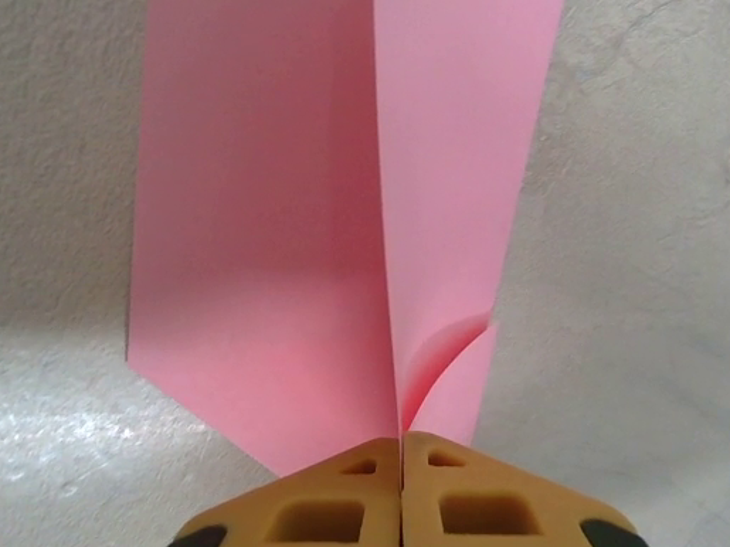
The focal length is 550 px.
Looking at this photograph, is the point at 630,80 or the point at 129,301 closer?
the point at 129,301

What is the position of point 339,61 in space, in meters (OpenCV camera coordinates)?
(-0.005, -0.043, 0.110)

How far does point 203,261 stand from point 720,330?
0.873 ft

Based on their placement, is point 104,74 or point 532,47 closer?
point 104,74

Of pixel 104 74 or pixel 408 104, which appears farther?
pixel 408 104

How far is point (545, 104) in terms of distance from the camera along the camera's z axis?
14.6cm

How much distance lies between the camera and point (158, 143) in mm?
97

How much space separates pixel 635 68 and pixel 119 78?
145 mm

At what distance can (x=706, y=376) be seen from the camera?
0.917 feet

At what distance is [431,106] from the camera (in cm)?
12.7

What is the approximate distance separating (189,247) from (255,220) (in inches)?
0.55

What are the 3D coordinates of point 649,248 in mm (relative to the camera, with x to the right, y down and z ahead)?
(108, -9, 203)

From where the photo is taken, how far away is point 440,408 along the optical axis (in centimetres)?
16.6

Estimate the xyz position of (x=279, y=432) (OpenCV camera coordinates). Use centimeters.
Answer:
(-2.0, 3.8, 13.6)

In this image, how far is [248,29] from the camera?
99mm

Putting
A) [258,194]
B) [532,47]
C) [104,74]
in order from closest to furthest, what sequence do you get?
[104,74]
[258,194]
[532,47]

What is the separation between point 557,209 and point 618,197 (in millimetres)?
31

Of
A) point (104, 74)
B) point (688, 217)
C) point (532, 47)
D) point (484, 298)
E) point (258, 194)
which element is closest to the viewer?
point (104, 74)

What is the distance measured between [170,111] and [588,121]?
4.67 inches

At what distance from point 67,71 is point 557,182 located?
127 millimetres

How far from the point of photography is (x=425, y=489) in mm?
72

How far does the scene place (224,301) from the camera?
0.377 ft

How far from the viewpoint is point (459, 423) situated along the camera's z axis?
17.4 cm
